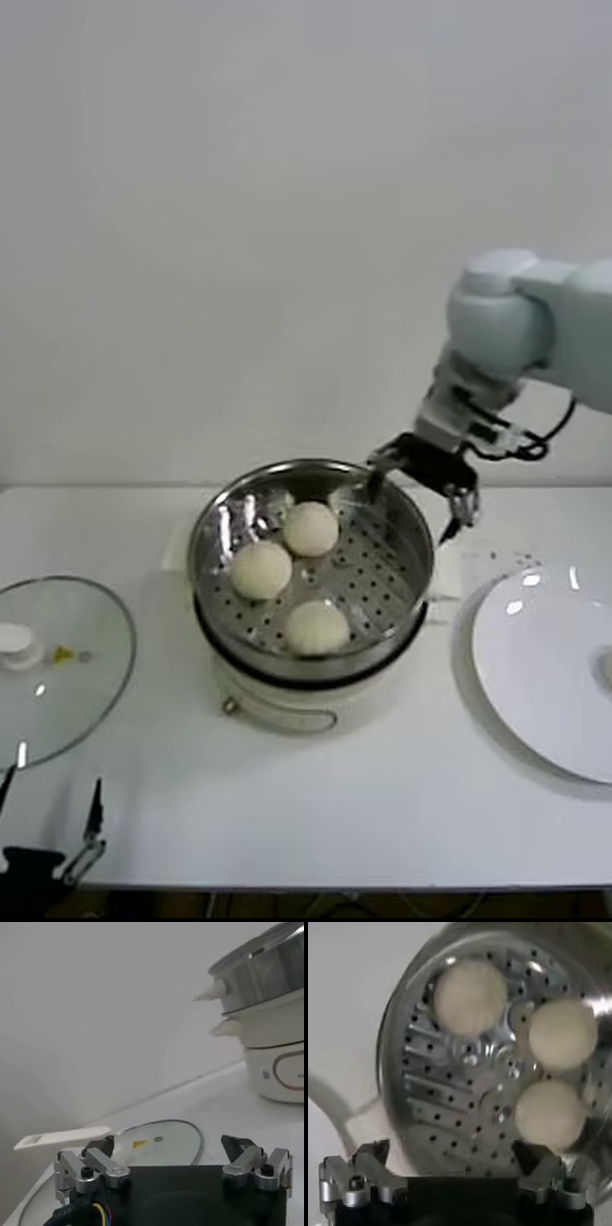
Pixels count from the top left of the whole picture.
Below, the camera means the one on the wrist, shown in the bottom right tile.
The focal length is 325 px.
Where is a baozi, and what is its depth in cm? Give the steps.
Position in the image: (548, 1113)
Edge pixels: (518, 1100), (583, 1127)
Span in the image = sqrt((583 - 518)**2 + (1127 - 1100)**2) = 70 px
True span ~ 7.4 cm
Depth = focal length * true span / span in the image = 325 * 7.4 / 70 = 34.4 cm
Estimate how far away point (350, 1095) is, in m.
0.472
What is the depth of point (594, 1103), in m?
0.398
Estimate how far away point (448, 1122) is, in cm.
35.6
